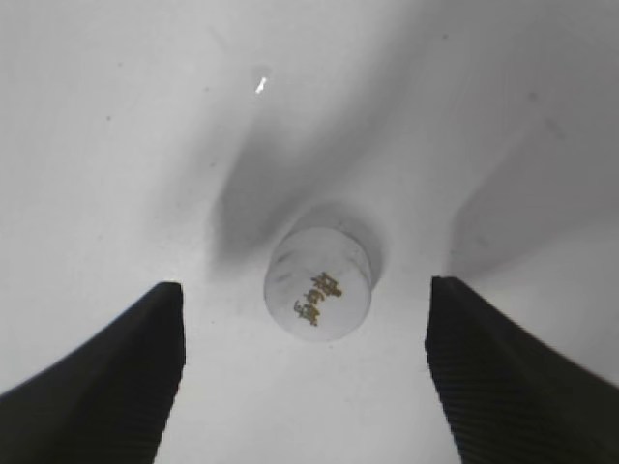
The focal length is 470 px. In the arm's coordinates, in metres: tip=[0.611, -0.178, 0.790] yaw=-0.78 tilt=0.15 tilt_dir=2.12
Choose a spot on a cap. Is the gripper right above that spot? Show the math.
Cap: at (317, 283)
Going straight down, the gripper lands at: (309, 303)
Error right in the picture ~ 0.001 m
Error up in the picture ~ 0.006 m
Picture right, in the arm's axes = (cos(yaw), sin(yaw)) = (cos(-0.78), sin(-0.78)) = (0.711, -0.703)
Picture up, in the arm's axes = (-sin(yaw), cos(yaw)) = (0.703, 0.711)
Move = error right * picture right + error up * picture up = 0.001 * (0.711, -0.703) + 0.006 * (0.703, 0.711) = (0.005, 0.004) m
New position = tip + move = (0.611, -0.178) + (0.005, 0.004) = (0.616, -0.174) m
Length of the move = sqrt(0.005**2 + 0.004**2) = 0.006 m
Lined up (within 0.02 m)? 0.006 < 0.02, so yes
